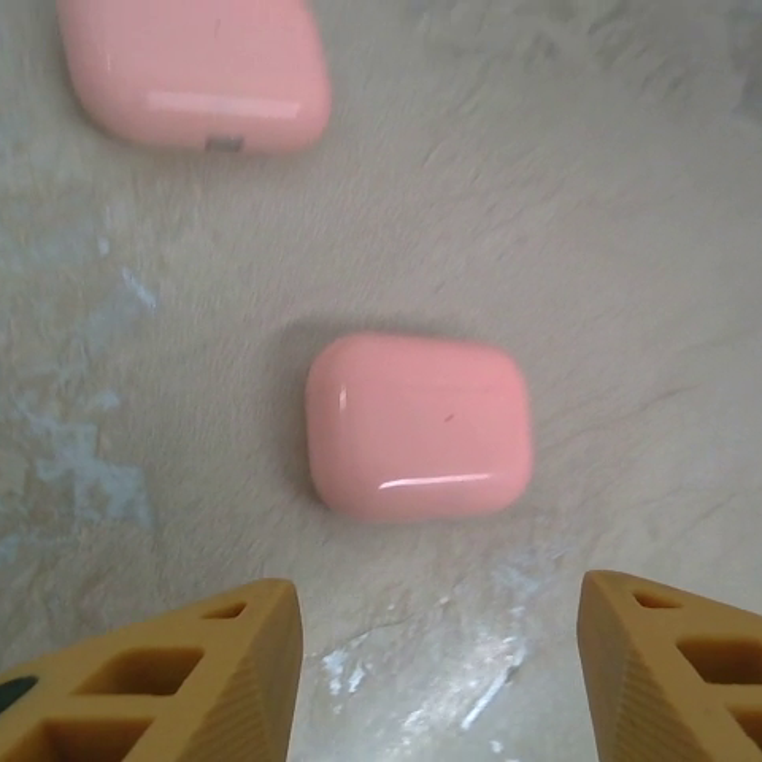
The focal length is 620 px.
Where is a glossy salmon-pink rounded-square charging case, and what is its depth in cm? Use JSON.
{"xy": [418, 424], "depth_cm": 14.3}
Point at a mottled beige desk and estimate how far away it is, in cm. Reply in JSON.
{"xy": [723, 240], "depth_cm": 26.8}
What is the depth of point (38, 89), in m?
0.14
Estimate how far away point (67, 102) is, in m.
0.14
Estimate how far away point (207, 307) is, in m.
0.14
